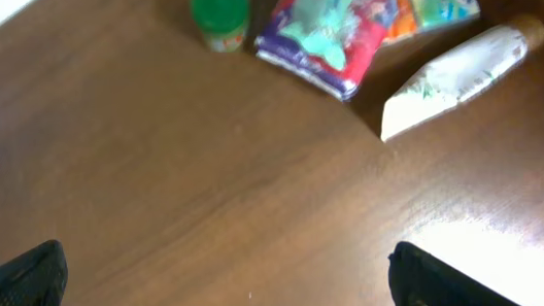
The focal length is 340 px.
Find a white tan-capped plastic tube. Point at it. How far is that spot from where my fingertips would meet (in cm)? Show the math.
Where the fingertips would meet: at (223, 260), depth ≈ 9.5 cm
White tan-capped plastic tube: at (456, 76), depth ≈ 40.6 cm
Forward = object depth - fingertip depth = 40.6 - 9.5 = 31.1 cm
Right of the fingertips ≈ 28.6 cm
Down from the fingertips ≈ -11.0 cm
Straight-line distance = √(forward² + right² + down²) = √(31.1² + 28.6² + (-11.0)²) = 43.7 cm
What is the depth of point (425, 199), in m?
0.423
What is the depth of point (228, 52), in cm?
47.2
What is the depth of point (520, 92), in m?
0.432
